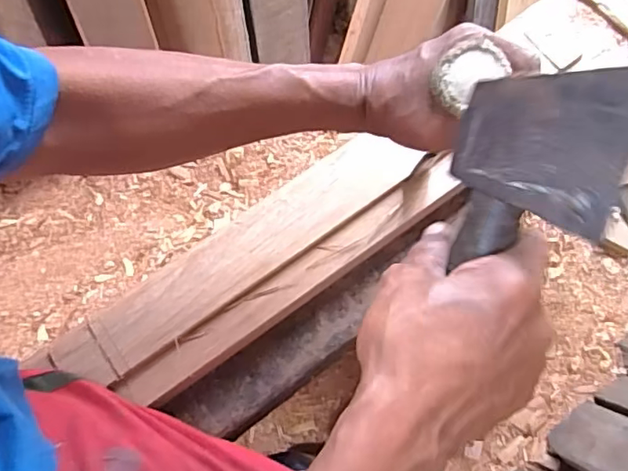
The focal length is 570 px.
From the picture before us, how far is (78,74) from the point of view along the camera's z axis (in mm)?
360

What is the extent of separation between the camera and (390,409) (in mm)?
254

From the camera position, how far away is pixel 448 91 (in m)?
0.35

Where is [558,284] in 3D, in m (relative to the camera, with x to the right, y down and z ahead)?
(0.500, 0.101, 1.136)

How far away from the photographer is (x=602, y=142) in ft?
0.78

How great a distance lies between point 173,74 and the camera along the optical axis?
378mm

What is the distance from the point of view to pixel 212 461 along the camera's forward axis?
19.60 inches

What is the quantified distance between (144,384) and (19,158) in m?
0.26

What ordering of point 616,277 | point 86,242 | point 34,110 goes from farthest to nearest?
1. point 616,277
2. point 86,242
3. point 34,110

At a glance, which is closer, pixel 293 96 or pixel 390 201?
pixel 293 96

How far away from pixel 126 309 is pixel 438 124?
34.9cm

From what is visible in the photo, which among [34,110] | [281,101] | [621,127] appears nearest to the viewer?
[621,127]

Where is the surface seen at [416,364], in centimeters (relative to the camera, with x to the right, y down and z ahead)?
(4.8, 6.0, 26.0)

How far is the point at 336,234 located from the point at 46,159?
10.91 inches

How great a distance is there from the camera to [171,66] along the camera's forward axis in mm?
380

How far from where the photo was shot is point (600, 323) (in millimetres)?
1114

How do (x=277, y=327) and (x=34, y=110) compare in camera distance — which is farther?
(x=277, y=327)

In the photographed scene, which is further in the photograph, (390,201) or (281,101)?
(390,201)

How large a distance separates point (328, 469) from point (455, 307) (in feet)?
0.31

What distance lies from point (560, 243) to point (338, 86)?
35.86 inches

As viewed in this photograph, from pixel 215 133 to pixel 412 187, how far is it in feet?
0.83

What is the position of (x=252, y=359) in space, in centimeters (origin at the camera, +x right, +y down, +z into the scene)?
(-6.3, 12.8, 58.6)

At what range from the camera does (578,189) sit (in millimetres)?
244
